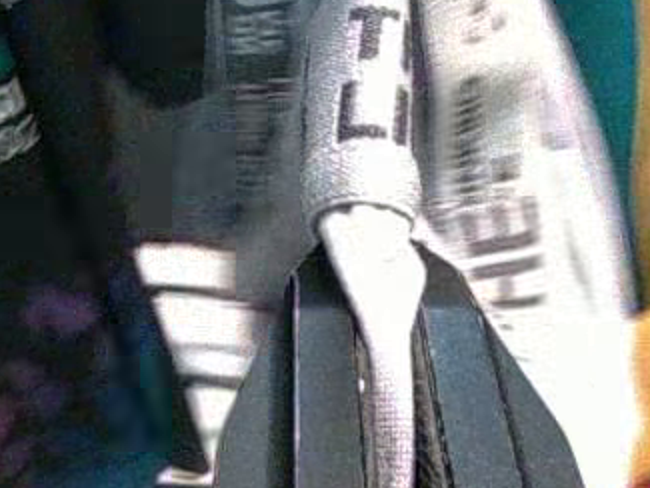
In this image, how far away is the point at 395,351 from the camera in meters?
0.081

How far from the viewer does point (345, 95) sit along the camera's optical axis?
9.5 centimetres

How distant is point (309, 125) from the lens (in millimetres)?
97

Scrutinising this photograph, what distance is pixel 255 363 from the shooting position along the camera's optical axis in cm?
8.3

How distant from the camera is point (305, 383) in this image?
0.078m

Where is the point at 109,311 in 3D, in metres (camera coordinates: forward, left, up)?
(0.618, 0.165, -0.050)

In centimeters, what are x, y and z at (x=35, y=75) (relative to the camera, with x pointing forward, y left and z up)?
(46.7, 17.3, 10.0)

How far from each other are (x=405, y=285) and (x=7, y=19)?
0.417 meters

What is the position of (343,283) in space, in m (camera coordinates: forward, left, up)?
(0.086, -0.002, -0.004)

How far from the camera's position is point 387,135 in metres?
0.093

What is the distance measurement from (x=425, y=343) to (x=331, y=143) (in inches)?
1.00

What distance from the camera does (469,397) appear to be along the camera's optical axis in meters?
0.079

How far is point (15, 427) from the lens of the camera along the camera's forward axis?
1.968 ft

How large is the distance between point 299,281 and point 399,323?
1.2cm

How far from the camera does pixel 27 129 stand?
1.598 feet
